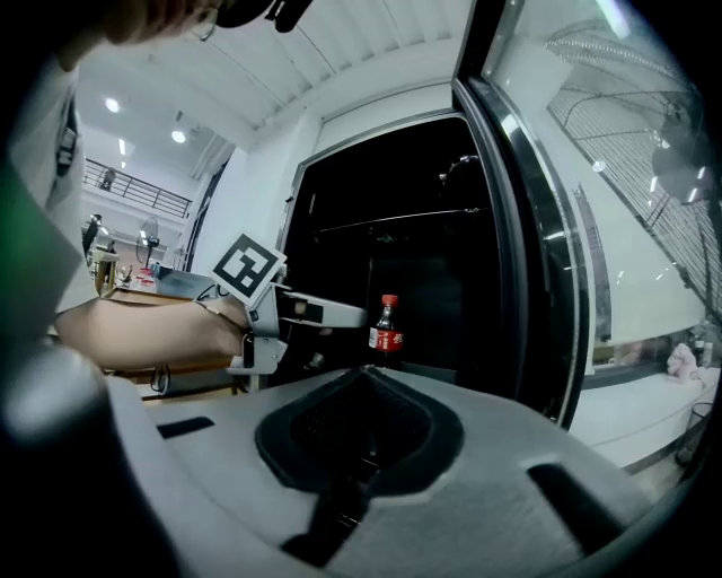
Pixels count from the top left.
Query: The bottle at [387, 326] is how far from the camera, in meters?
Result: ~0.282 m
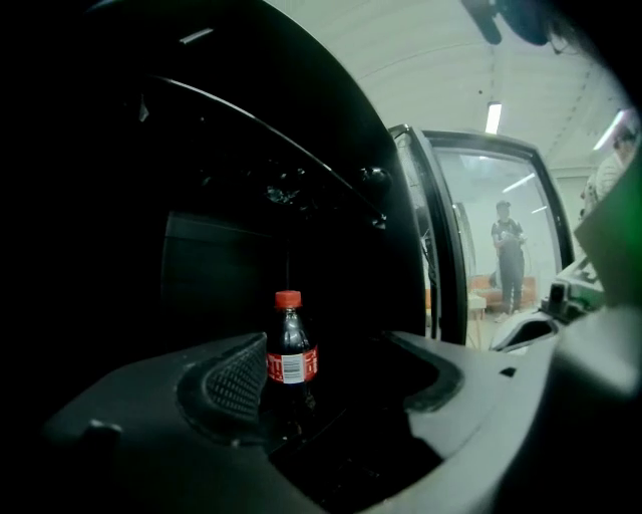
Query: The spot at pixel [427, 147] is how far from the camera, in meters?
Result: ~0.199 m
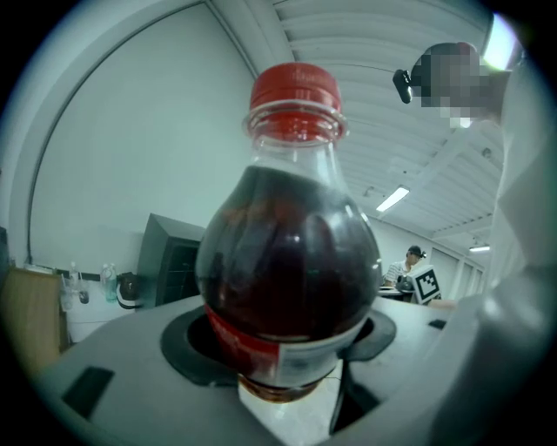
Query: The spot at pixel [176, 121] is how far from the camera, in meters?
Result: ~0.640 m
